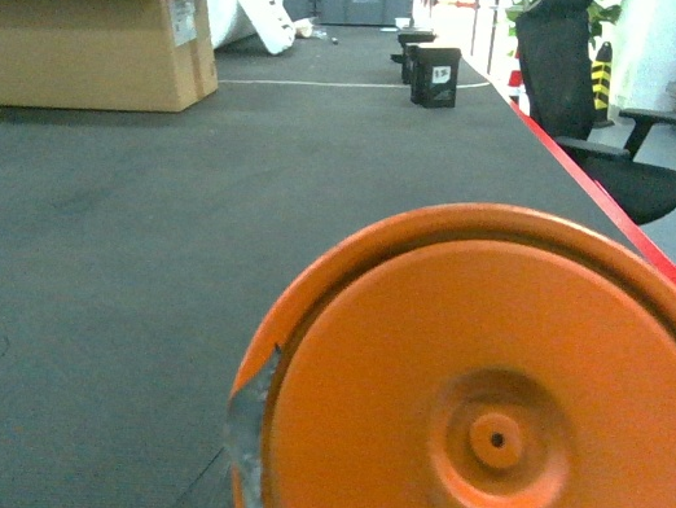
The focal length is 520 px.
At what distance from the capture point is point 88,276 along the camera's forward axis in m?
0.57

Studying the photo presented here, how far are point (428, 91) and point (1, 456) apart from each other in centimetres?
109.5

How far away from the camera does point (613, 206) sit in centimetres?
76.2

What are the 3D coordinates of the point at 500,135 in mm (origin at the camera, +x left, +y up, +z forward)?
(-330, 240, 1056)

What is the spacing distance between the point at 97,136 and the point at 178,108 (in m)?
0.21

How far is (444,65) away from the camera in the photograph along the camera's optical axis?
1193mm

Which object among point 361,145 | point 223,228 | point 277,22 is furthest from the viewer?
point 277,22

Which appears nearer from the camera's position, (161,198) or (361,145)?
(161,198)

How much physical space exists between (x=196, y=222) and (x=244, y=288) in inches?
7.47

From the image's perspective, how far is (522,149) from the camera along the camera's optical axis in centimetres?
97.7

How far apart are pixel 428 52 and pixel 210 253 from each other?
2.641 ft

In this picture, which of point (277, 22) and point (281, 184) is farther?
point (277, 22)

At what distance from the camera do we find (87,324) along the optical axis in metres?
0.49

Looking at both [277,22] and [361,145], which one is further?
[277,22]

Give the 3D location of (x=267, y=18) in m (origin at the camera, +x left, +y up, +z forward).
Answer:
(0.249, 0.834, 1.880)

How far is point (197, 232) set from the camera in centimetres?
66.7

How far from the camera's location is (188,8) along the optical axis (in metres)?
1.19

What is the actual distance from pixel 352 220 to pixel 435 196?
161 millimetres

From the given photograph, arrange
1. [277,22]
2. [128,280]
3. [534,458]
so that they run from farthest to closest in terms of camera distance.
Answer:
[277,22], [128,280], [534,458]

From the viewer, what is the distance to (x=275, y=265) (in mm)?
594

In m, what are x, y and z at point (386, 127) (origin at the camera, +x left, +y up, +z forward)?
(-0.102, 0.264, 1.097)

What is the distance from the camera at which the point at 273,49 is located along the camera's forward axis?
6.270 ft

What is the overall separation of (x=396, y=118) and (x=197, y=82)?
0.49 meters
